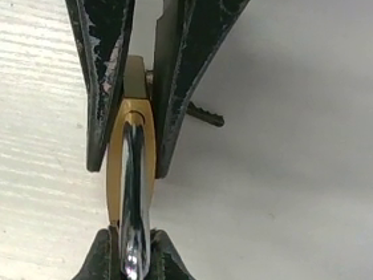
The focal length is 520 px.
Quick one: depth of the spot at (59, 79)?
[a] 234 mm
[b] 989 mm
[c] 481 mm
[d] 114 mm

a

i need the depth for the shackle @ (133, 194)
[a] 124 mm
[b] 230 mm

a

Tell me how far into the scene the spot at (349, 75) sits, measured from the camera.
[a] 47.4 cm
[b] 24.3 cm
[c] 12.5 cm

b

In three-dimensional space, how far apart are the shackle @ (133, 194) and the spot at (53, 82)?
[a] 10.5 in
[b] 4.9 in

b

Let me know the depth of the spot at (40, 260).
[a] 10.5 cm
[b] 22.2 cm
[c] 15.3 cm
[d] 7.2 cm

b

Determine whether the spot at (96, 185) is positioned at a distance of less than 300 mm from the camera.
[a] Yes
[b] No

a

